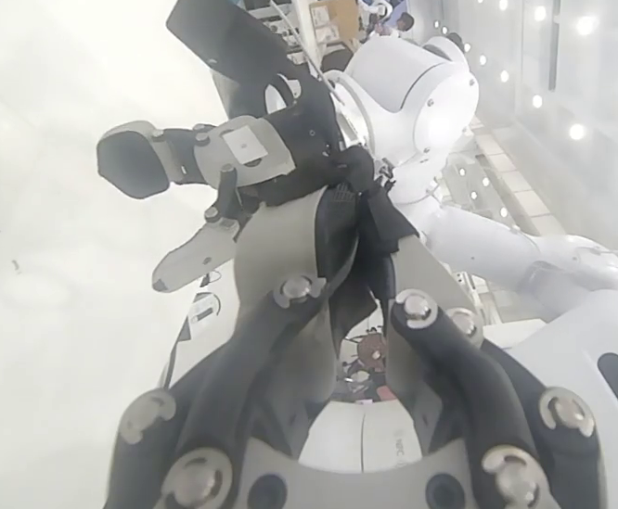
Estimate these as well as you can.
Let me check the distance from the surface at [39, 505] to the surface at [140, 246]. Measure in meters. 0.241 meters
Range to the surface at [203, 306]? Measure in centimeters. 60.7 centimeters
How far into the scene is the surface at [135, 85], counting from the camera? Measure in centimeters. 53.2 centimeters
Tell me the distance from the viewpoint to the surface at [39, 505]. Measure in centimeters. 36.8 centimeters
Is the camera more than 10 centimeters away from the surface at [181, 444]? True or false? false
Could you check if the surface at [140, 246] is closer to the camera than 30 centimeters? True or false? false
